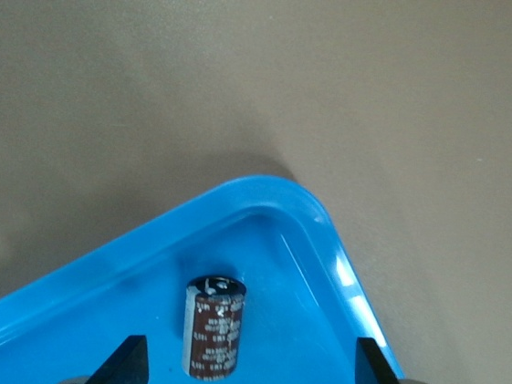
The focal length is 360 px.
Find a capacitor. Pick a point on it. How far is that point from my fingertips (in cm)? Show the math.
Where the fingertips would meet: pixel (251, 356), depth: about 16.4 cm
Capacitor: pixel (214, 327), depth: about 16.9 cm
Ahead = object depth - fingertip depth = 16.9 - 16.4 = 0.5 cm
Right of the fingertips: about -1.8 cm
Down from the fingertips: about -1.2 cm
Straight-line distance = sqrt(ahead^2 + right^2 + down^2) = sqrt(0.5^2 + (-1.8)^2 + (-1.2)^2) = 2.2 cm
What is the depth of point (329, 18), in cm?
17.0
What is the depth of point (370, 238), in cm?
20.0
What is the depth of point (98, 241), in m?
0.184
